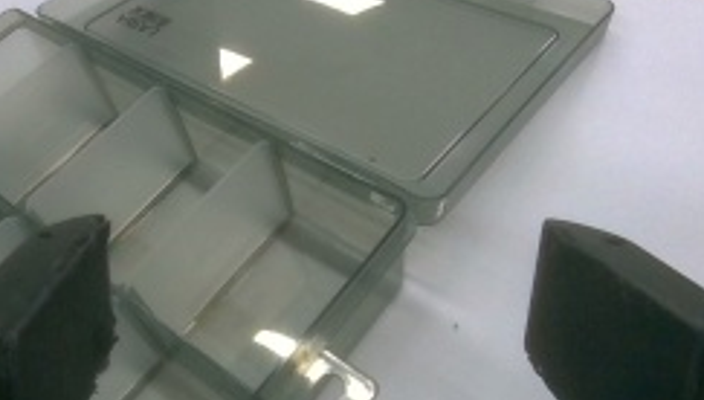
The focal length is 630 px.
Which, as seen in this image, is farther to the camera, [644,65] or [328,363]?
[644,65]

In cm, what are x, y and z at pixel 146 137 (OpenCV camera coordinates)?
(-7.1, -2.2, 21.1)

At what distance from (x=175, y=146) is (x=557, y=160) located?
135 millimetres

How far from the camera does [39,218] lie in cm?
18.4

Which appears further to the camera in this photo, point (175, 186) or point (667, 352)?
point (175, 186)

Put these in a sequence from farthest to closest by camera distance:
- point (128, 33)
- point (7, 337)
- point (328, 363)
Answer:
point (128, 33)
point (328, 363)
point (7, 337)

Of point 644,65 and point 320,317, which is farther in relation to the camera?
point 644,65

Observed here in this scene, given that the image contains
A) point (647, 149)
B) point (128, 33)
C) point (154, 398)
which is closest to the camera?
point (154, 398)

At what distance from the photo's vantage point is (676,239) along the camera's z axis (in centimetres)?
20.8

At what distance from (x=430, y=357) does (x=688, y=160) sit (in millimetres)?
111

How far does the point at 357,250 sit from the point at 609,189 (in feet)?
0.279

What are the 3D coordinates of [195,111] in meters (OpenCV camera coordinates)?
(-0.053, -0.030, 0.208)

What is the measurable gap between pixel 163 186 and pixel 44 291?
0.542 ft

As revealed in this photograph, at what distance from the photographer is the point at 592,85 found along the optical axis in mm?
249

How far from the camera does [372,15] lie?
0.930ft

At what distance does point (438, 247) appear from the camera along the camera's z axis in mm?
212

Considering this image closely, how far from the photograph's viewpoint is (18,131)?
220 millimetres

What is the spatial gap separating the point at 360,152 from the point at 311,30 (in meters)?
0.076

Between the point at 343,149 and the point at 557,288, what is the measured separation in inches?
5.97

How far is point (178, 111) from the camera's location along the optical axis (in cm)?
21.6

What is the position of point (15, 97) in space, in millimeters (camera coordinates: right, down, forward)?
(-121, -37, 213)

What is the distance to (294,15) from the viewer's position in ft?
0.946

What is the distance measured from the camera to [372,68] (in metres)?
0.264
